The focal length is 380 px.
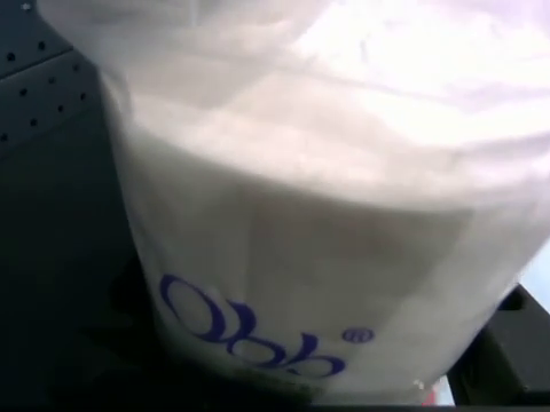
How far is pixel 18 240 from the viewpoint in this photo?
22.6cm

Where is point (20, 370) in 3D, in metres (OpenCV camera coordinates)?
(-0.121, 0.078, 0.176)

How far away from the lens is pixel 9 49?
0.846ft

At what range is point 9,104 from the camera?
26.5 cm

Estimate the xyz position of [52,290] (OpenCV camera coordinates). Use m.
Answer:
(-0.125, 0.047, 0.208)

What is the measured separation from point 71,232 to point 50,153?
0.081 m

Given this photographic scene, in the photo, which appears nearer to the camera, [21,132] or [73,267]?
[73,267]

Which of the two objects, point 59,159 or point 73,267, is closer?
point 73,267

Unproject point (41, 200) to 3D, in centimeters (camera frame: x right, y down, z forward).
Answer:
(-15.7, -0.3, 25.1)

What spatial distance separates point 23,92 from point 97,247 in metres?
0.140

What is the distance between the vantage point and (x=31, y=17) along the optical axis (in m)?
0.268

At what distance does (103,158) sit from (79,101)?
0.072m

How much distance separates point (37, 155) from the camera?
278mm

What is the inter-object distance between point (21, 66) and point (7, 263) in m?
0.146

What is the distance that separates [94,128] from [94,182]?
0.210ft

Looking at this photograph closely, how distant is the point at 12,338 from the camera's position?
186 mm

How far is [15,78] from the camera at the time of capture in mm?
265

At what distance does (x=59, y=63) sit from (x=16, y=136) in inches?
2.65

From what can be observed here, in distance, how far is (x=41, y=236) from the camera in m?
0.232

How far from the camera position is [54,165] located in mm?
274
